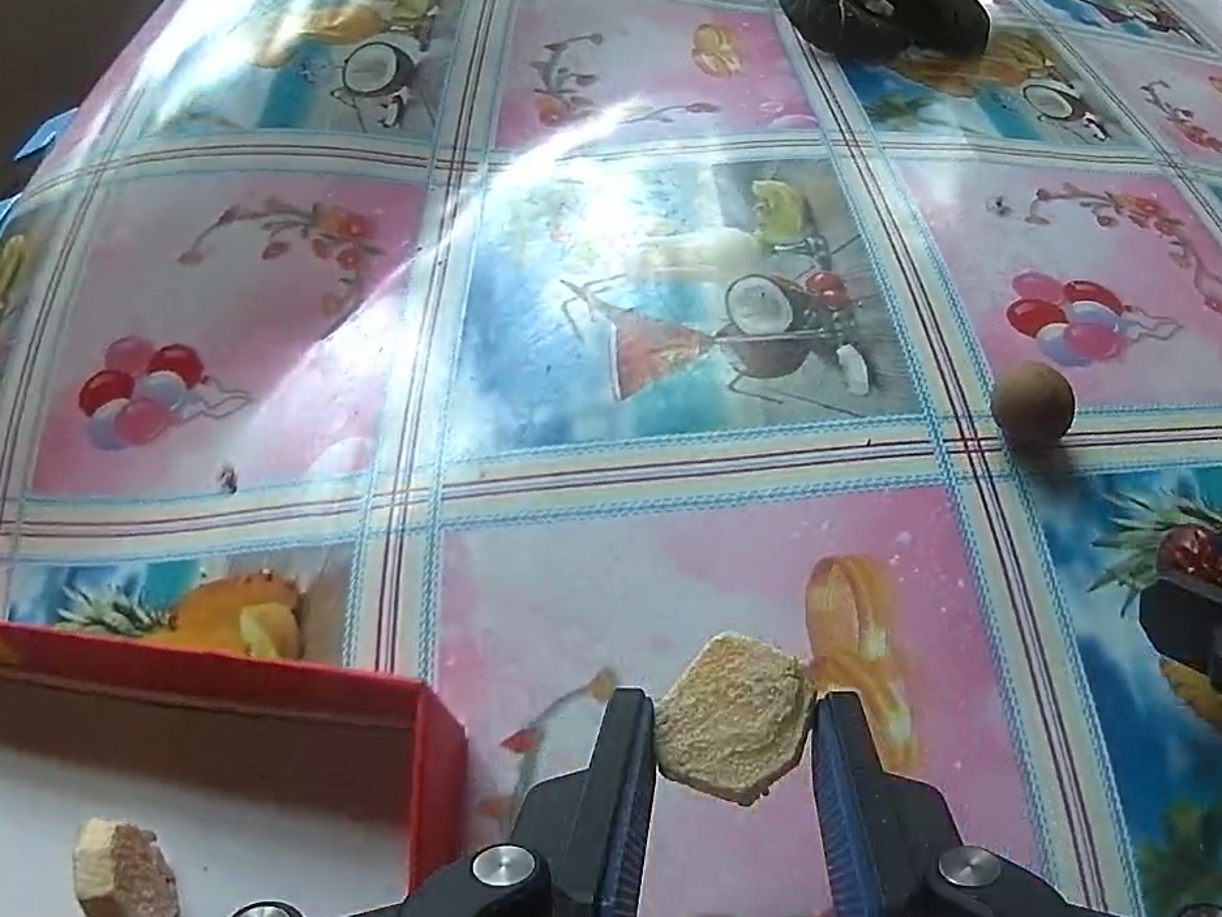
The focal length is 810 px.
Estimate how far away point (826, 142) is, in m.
0.280
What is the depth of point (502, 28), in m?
0.292
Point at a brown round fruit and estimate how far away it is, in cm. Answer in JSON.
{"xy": [1033, 402], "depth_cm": 19.3}
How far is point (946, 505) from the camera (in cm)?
19.7
